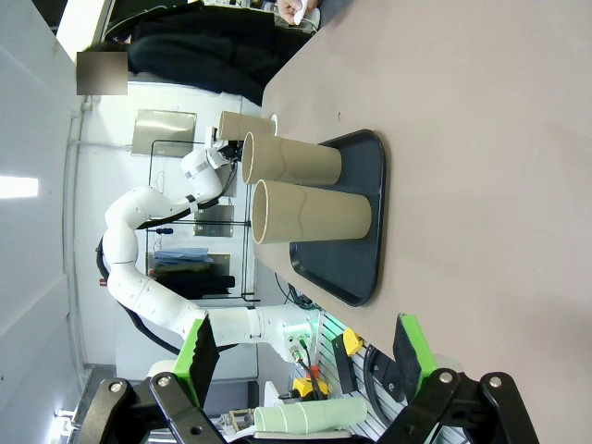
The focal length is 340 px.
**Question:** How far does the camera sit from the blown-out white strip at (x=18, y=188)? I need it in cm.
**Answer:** Roughly 221.5cm.

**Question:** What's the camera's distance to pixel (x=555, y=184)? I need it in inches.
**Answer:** Approximately 8.5in.

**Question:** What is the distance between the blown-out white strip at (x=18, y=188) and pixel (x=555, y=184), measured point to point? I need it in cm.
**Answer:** I'd say 335.7cm.

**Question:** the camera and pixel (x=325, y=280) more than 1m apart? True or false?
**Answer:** false

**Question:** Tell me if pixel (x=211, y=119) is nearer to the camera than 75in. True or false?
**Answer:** false

